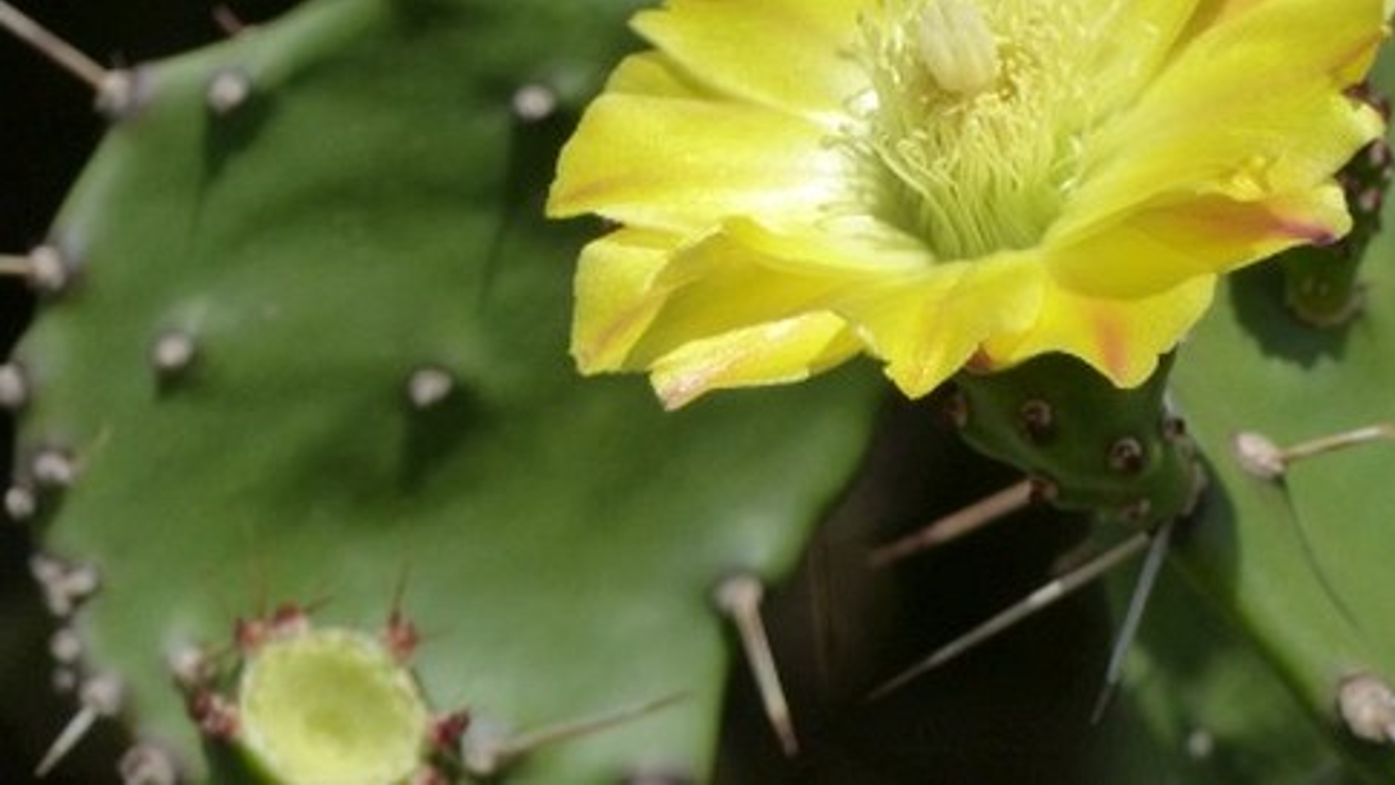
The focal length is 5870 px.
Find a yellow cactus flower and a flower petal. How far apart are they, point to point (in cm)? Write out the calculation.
Yellow cactus flower: at (982, 110), depth ≈ 47.7 cm
Flower petal: at (1243, 99), depth ≈ 45.6 cm
Difference in the image plane ≈ 2.0 cm
Depth difference = 47.7 − 45.6 = 2.1 cm
Distance = √(difference in the image plane² + depth difference²) = √(2.0² + 2.1²) = 2.9 cm
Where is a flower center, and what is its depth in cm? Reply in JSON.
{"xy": [979, 104], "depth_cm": 47.7}
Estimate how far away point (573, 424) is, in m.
0.565
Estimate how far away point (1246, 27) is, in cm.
46.2
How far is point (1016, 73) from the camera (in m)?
0.481
